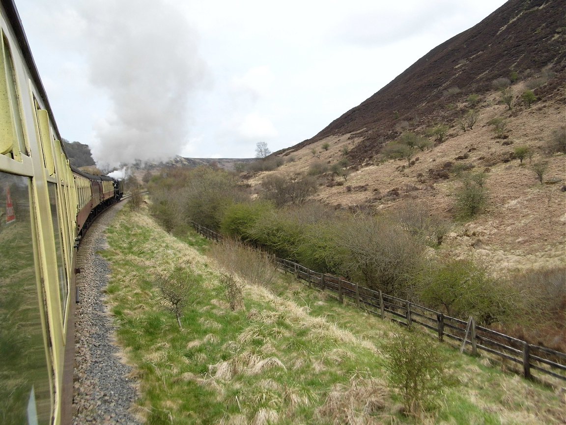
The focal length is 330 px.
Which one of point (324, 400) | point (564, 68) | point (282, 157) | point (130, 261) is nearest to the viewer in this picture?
point (324, 400)

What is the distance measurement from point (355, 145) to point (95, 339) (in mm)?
50155

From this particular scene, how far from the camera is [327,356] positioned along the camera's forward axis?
6.33 m

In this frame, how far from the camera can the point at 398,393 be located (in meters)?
4.93

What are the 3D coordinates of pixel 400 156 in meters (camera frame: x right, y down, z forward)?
(14.12, -6.75, 39.22)

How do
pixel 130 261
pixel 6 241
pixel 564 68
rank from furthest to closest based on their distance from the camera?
pixel 564 68 > pixel 130 261 > pixel 6 241

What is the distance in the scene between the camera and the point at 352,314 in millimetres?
13234

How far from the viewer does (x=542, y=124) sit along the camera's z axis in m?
29.9

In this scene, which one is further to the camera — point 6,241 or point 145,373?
point 145,373

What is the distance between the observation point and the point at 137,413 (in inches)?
166

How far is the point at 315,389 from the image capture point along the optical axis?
5.36m

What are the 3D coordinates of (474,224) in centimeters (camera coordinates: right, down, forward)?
(1185, 74, 2019)

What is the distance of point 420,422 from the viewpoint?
4461 mm

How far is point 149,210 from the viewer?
103ft

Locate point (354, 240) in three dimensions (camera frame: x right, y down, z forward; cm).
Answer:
(309, 119, 1402)

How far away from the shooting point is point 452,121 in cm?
4212

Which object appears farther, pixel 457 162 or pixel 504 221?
pixel 457 162

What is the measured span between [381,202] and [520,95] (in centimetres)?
2450

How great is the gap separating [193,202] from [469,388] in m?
26.0

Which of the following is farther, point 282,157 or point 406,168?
point 282,157

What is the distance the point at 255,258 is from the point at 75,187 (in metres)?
8.37

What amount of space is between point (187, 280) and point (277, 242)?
1016 cm

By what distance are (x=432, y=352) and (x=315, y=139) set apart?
75011mm
